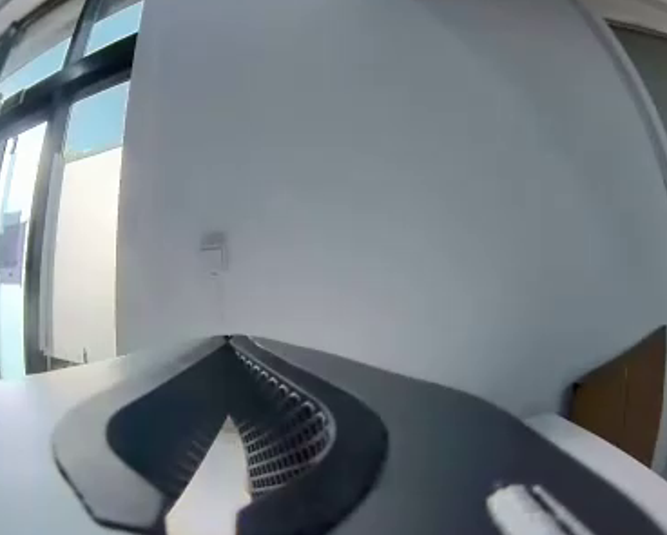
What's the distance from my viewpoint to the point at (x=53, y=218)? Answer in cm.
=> Around 101.0 cm.
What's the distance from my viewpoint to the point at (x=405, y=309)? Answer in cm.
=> Around 79.6 cm.
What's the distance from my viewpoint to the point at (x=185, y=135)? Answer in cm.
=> Around 76.5 cm.
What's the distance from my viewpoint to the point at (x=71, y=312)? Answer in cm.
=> Around 101.5 cm.
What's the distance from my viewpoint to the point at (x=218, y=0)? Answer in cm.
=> Around 77.4 cm.
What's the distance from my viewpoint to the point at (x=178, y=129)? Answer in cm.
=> Around 76.2 cm.
